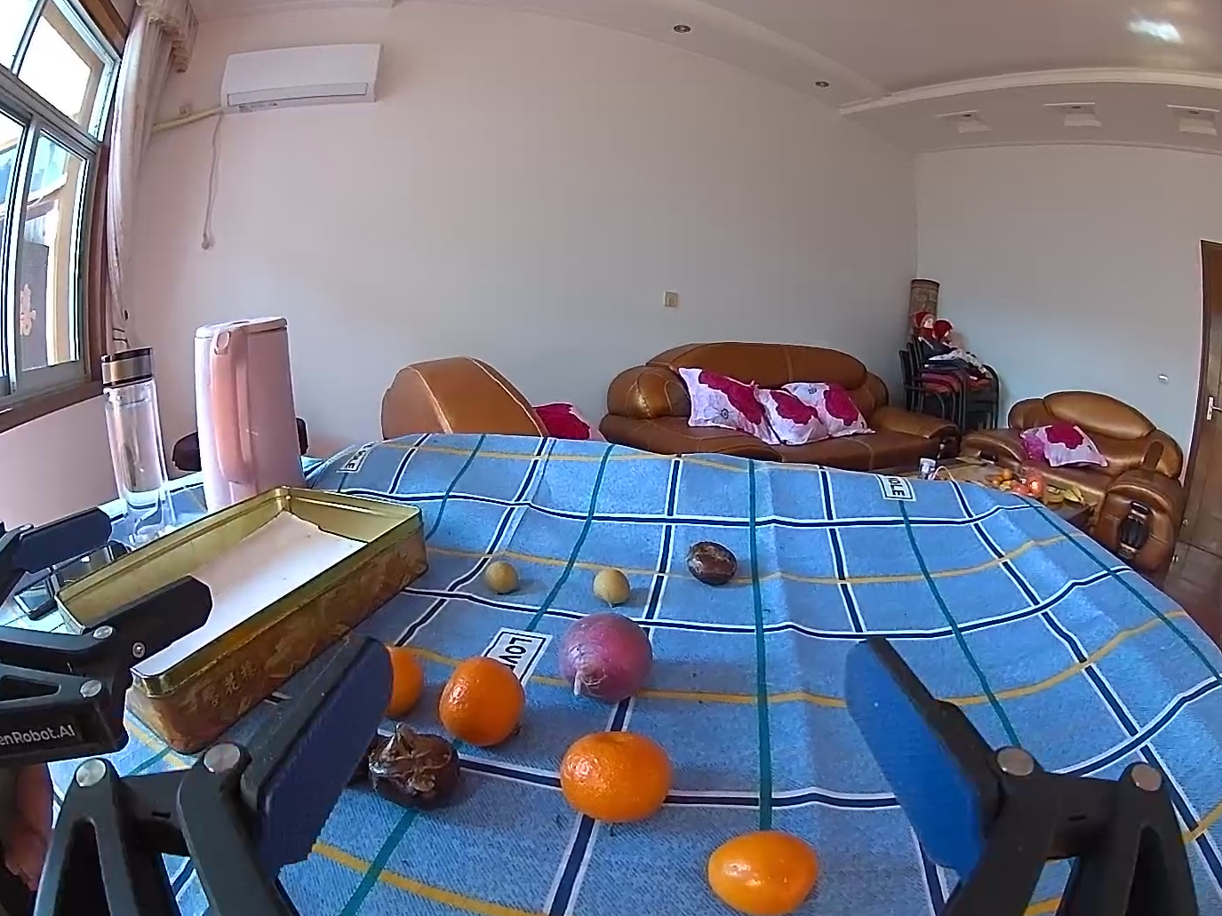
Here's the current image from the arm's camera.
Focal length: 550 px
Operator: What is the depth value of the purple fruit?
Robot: About 27.6 centimeters
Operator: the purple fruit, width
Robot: About 5.0 centimeters
